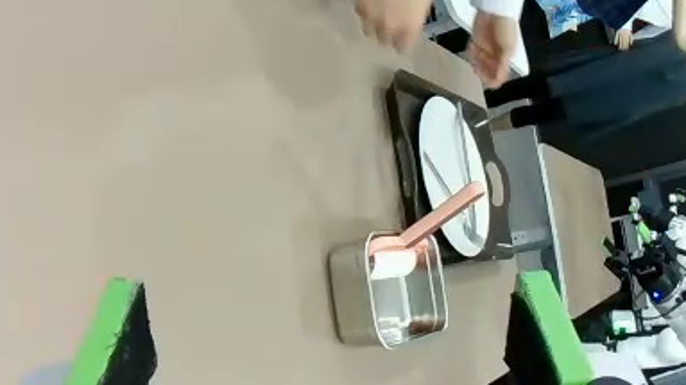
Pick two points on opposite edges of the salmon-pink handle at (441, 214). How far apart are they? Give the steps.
True size ≈ 10.9 cm
Opposite edges: (402, 243), (483, 184)
Size in pixels = √((483 - 402)² + (243 - 184)²) = 100 px
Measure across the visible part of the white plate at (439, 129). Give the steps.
True size ≈ 25.4 cm
Opposite edges: (436, 97), (471, 256)
Size in pixels = √((471 - 436)² + (256 - 97)²) = 163 px
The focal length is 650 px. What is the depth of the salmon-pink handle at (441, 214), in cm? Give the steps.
Depth = focal length · true size / size in pixels = 650 · 10.9 / 100 = 70.8 cm
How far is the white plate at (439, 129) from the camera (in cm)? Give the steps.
Depth = focal length · true size / size in pixels = 650 · 25.4 / 163 = 101.3 cm
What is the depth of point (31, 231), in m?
0.40
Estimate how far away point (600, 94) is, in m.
2.98
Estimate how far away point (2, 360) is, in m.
0.35
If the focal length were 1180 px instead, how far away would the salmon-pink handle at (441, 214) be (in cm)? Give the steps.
Depth = focal length · true size / size in pixels = 1180 · 10.9 / 100 = 128.6 cm
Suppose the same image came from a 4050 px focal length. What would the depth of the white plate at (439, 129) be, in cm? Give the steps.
Depth = focal length · true size / size in pixels = 4050 · 25.4 / 163 = 631.1 cm
